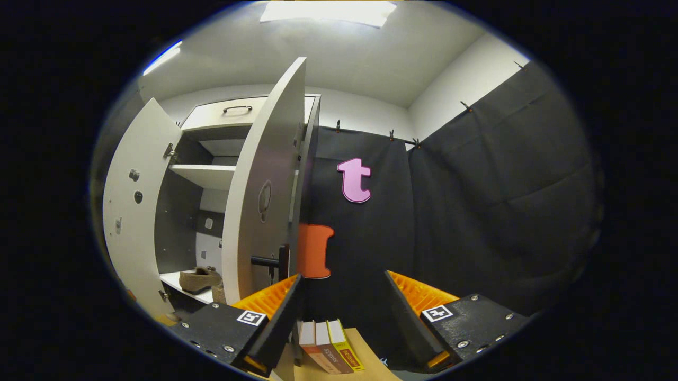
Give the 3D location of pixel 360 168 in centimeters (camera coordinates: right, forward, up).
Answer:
(11.9, 95.4, 17.1)

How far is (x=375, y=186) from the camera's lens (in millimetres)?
924

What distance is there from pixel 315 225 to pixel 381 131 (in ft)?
4.282

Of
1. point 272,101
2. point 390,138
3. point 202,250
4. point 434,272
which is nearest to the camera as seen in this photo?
point 272,101

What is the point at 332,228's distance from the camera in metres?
0.821

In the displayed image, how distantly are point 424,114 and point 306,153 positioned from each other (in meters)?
1.702

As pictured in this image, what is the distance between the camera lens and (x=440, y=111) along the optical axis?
47.69 inches

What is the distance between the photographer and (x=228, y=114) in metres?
0.417

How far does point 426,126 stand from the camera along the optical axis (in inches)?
56.06

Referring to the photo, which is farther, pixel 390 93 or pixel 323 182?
pixel 390 93

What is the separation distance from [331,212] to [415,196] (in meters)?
0.496

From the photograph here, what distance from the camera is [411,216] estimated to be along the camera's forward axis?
0.864m

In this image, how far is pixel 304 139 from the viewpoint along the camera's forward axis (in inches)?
17.02

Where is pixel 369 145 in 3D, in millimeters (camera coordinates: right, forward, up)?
(190, 1023, 356)

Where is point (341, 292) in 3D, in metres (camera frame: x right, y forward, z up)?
(0.008, 0.691, -0.541)

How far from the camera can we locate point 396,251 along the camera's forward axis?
0.790m

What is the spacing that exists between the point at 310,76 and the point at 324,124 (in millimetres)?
784

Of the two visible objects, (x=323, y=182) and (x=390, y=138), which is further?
(x=390, y=138)

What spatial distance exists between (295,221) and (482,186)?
71.7 centimetres

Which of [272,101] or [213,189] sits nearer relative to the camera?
[272,101]

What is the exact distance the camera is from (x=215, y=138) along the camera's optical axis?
475mm

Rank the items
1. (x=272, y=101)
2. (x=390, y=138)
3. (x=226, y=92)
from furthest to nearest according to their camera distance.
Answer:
(x=226, y=92), (x=390, y=138), (x=272, y=101)

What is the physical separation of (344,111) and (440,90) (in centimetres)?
111.1
